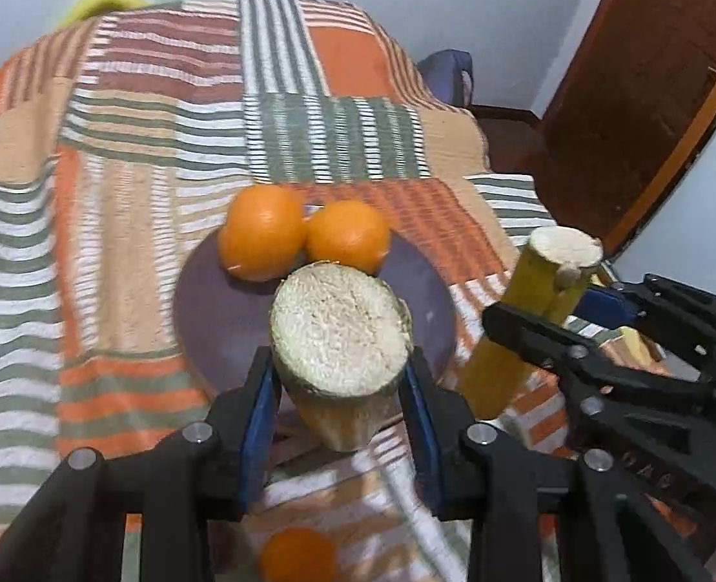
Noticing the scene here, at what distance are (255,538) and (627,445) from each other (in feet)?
0.58

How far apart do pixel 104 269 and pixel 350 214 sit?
0.18 meters

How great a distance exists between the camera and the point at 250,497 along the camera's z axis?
0.225 feet

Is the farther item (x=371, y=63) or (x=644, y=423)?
(x=371, y=63)

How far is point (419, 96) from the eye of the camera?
1.850 ft

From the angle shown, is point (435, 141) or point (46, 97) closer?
point (46, 97)

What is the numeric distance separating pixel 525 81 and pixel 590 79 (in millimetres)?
366

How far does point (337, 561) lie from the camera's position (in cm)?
16.4

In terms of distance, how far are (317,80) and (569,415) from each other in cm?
46.5

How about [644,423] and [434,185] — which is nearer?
[644,423]

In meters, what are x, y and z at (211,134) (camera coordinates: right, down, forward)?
(-0.153, -0.162, 0.372)

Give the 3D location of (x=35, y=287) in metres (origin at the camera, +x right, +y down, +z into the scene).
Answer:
(-0.243, 0.004, 0.227)

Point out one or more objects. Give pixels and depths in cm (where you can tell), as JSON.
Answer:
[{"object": "wooden door", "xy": [664, 34]}, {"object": "dark purple plate", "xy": [212, 331], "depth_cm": 23.8}, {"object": "striped bedspread", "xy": [19, 259], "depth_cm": 23.0}]

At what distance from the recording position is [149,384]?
212 millimetres

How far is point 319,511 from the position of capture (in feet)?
0.64

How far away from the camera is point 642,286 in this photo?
159 mm

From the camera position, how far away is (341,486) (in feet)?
0.68

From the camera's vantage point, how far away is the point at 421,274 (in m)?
0.30
